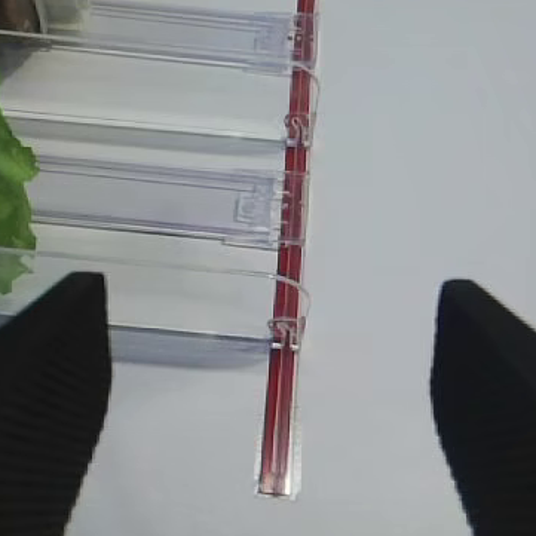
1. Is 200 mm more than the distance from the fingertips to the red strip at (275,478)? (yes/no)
Yes
